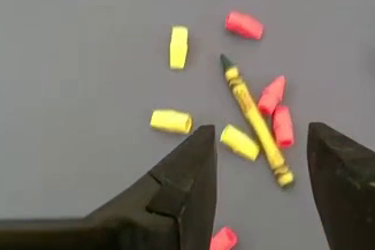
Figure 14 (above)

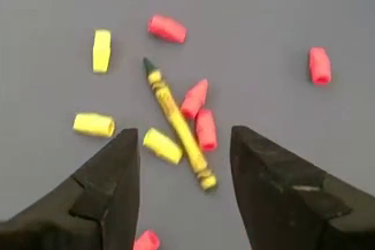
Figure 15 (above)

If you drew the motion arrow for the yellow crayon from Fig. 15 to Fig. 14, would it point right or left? Right.
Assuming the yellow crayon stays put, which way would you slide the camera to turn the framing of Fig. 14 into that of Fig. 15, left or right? Right.
